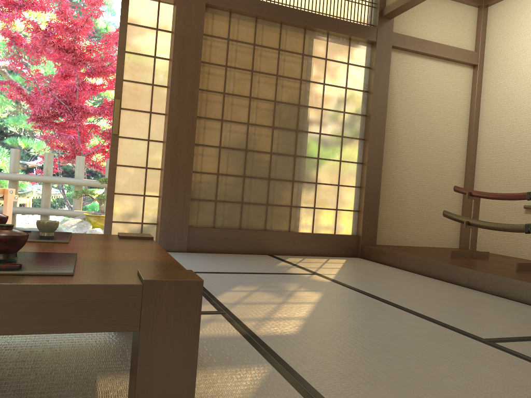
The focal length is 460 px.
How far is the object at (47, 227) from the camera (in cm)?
163.5
